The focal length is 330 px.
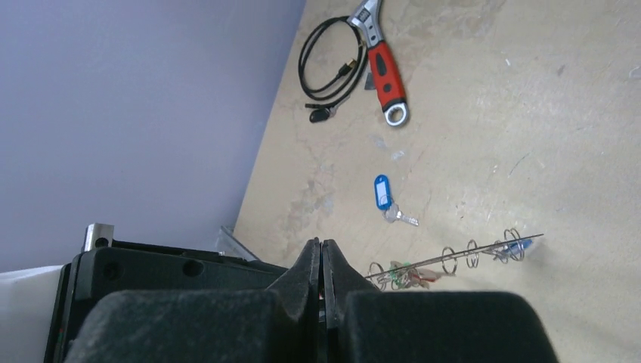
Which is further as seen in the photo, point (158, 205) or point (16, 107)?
point (158, 205)

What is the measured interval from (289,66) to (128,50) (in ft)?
0.90

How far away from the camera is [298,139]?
1.913 ft

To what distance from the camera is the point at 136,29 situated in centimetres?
50.1

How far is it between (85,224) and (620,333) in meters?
0.68

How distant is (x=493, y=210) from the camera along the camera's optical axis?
34.1 cm

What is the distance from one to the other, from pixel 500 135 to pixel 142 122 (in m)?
0.53

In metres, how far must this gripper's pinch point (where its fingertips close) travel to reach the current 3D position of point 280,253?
0.43

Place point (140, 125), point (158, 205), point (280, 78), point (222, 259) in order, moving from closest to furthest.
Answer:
point (222, 259) < point (140, 125) < point (158, 205) < point (280, 78)

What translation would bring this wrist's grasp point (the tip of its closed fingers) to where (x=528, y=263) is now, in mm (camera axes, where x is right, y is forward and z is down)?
(195, 162, 48)

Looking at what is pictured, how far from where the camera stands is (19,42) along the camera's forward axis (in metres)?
0.42

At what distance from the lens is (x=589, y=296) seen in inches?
10.86

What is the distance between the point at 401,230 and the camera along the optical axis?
412 millimetres

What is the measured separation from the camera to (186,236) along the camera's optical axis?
2.111 feet

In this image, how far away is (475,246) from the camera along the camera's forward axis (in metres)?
0.35

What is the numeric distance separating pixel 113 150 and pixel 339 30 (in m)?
0.42

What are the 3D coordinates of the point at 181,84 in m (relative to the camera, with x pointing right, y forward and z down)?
(-0.251, 0.563, -0.175)

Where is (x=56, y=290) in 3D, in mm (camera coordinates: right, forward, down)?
(-119, 143, 46)

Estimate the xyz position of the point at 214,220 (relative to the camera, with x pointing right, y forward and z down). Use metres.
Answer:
(-0.231, 0.673, 0.071)

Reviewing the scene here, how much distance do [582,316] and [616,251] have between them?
62 millimetres

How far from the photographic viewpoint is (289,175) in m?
0.58

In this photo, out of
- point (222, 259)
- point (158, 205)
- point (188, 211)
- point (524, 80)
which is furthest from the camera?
point (188, 211)

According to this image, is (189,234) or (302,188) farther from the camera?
(189,234)

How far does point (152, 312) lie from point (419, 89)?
44.2cm

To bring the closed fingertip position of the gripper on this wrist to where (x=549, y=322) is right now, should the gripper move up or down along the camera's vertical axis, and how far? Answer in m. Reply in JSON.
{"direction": "down", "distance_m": 0.097}

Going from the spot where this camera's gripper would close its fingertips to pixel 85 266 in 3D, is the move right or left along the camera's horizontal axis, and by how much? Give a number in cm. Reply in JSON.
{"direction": "left", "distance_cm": 9.9}

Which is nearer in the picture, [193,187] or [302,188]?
[302,188]
